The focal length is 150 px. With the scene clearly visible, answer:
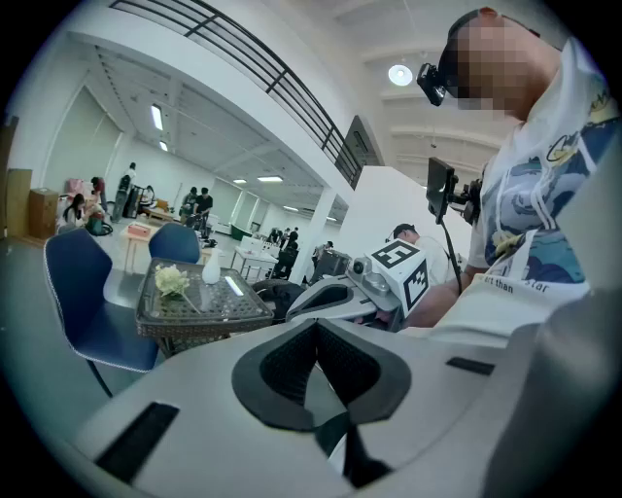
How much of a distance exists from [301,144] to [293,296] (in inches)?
93.95

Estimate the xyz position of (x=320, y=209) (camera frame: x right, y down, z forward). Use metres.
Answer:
(0.177, -0.856, 3.277)

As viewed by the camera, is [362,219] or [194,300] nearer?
[194,300]

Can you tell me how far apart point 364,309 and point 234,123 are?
3.37m

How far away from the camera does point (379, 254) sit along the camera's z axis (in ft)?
0.66

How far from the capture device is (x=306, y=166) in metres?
2.58

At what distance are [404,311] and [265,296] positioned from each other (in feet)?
3.92

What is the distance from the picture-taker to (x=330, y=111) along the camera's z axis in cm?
260.8

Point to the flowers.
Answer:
(172,280)

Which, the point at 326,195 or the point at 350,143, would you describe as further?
the point at 350,143

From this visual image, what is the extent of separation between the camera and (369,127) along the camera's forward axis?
3.52 metres

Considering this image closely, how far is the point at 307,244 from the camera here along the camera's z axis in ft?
10.84

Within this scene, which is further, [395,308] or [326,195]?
[326,195]

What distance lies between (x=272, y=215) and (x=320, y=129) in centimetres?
435.4

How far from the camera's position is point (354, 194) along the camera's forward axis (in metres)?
3.83

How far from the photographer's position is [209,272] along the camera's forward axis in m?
0.73

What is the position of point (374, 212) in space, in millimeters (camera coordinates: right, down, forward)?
(1561, -871, 3477)

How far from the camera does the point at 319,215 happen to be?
3267 millimetres
